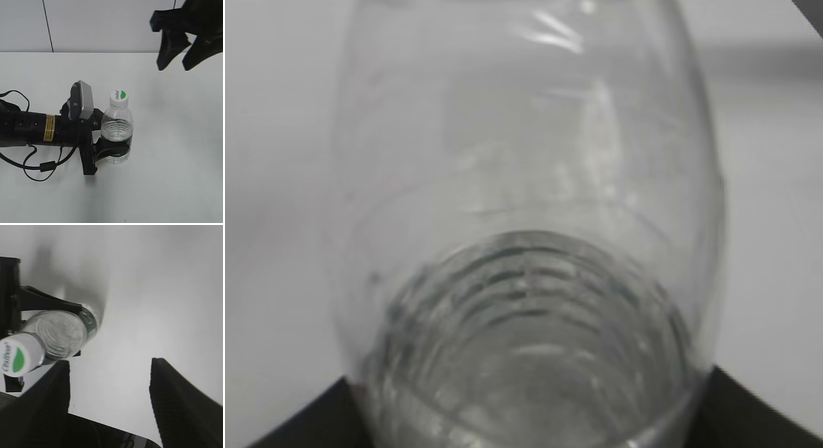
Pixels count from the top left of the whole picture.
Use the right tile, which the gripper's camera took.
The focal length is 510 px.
- closer to viewer pixel (773,92) vs pixel (741,179): Pixel (741,179)
- pixel (716,72)/pixel (690,443) closer to camera: Pixel (690,443)
- pixel (737,341) depth (from camera): 175 millimeters
- pixel (267,12) observed depth: 436 millimeters
- pixel (737,341) ↔ pixel (267,12) distance: 451 millimeters
- camera range to pixel (728,422): 77 millimeters
